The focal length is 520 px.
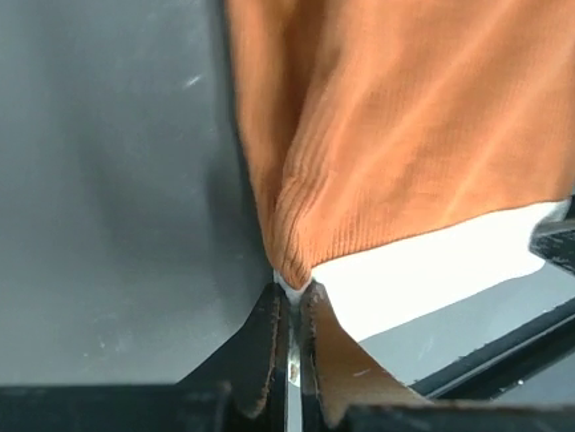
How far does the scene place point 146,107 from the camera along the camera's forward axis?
0.122 metres

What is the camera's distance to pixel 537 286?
0.239m

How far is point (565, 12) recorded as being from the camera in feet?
0.536

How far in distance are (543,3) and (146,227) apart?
13.7cm

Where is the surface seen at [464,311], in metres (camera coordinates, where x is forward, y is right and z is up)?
(0.218, 0.075, -0.041)

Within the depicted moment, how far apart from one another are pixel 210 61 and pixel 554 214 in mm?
150

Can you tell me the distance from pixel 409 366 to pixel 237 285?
0.099 metres

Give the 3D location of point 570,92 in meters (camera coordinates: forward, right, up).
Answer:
(0.186, 0.102, 0.045)

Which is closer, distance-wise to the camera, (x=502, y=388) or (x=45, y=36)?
(x=45, y=36)

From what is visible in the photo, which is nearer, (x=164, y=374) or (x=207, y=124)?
(x=207, y=124)

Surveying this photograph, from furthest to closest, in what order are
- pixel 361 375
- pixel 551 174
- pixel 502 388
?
1. pixel 502 388
2. pixel 551 174
3. pixel 361 375

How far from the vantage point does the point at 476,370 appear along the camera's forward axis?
0.252 m

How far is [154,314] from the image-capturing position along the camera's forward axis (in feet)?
0.473

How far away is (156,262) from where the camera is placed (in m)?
0.138

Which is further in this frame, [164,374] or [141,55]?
[164,374]

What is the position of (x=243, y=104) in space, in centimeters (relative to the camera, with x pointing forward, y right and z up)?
(13.0, -1.1, 2.8)

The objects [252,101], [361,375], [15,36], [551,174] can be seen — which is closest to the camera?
[361,375]

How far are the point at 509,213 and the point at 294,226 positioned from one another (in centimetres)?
9.6

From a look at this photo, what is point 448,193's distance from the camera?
0.555 ft

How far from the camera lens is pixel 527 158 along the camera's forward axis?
18.6cm

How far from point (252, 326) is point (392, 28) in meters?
0.086

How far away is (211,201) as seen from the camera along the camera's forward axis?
0.458 ft

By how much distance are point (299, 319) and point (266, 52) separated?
6.5 cm
